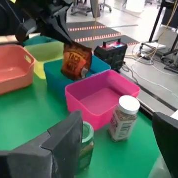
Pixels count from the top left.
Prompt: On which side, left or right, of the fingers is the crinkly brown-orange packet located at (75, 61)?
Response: left

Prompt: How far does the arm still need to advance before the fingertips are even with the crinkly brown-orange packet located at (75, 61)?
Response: 34.0 cm

